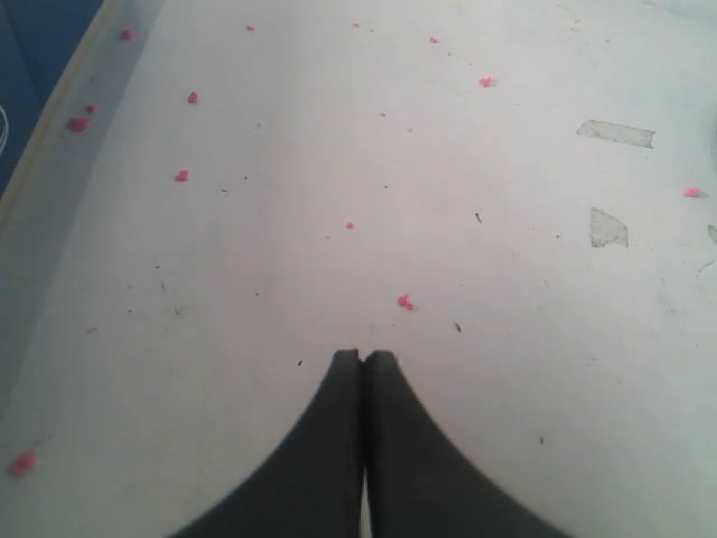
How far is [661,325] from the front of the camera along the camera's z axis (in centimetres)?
27.1

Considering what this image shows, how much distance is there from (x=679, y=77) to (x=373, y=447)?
1.453 ft

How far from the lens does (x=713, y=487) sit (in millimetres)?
221

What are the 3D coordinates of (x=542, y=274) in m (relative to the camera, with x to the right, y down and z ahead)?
(0.096, 0.016, 0.286)

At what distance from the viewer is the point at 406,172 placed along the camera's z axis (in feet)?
1.079

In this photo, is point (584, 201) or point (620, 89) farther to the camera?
point (620, 89)

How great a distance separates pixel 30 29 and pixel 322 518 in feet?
1.063

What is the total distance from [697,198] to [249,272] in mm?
269

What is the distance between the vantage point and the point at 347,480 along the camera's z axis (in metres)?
0.071

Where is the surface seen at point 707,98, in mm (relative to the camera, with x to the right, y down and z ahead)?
(257, -106, 408)

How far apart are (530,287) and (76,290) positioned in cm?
21.7

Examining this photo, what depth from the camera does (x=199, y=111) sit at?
0.349 m

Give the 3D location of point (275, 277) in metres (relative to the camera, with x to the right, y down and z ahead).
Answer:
(-0.040, 0.017, 0.269)

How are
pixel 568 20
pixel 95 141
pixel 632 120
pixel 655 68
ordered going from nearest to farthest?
pixel 95 141 < pixel 632 120 < pixel 655 68 < pixel 568 20

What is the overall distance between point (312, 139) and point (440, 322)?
0.146 metres

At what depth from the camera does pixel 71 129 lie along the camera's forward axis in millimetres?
327

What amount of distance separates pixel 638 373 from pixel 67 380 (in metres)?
0.246

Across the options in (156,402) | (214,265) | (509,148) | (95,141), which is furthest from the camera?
(509,148)

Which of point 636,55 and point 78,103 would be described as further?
point 636,55

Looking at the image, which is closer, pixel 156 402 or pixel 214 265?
pixel 156 402

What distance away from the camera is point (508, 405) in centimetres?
23.6

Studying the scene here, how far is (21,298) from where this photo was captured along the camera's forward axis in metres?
0.249

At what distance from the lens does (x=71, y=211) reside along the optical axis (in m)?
0.286
